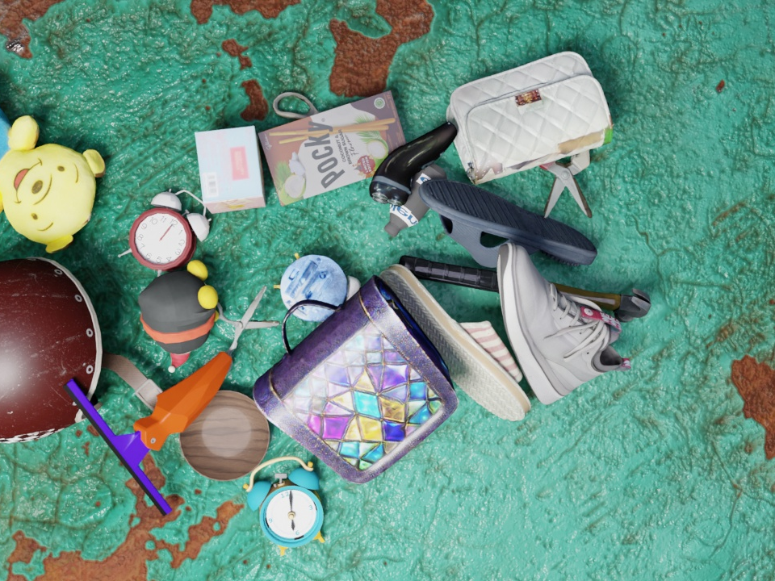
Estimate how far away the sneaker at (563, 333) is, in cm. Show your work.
Opposite edges: (507, 242), (573, 390)
Physical size across the line of sight ≈ 20.0 cm
Size in the image = √((573 - 507)² + (390 - 242)²) = 162 px
Focal length ≈ 740 px
Distance = focal length · physical size / size in the image = 740 · 20.0 / 162 = 91.4 cm
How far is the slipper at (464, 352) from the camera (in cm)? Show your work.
Opposite edges: (400, 264), (510, 421)
Physical size across the line of sight ≈ 25.1 cm
Size in the image = √((510 - 400)² + (421 - 264)²) = 192 px
Distance = focal length · physical size / size in the image = 740 · 25.1 / 192 = 96.7 cm
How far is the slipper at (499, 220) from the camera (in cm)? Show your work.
Opposite edges: (419, 187), (592, 262)
Physical size across the line of sight ≈ 25.0 cm
Size in the image = √((592 - 419)² + (262 - 187)²) = 189 px
Distance = focal length · physical size / size in the image = 740 · 25.0 / 189 = 97.9 cm
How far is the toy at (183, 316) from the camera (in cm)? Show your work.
Opposite edges: (160, 274), (202, 344)
Physical size across the line of sight ≈ 10.7 cm
Size in the image = √((202 - 160)² + (344 - 274)²) = 82 px
Distance = focal length · physical size / size in the image = 740 · 10.7 / 82 = 96.6 cm
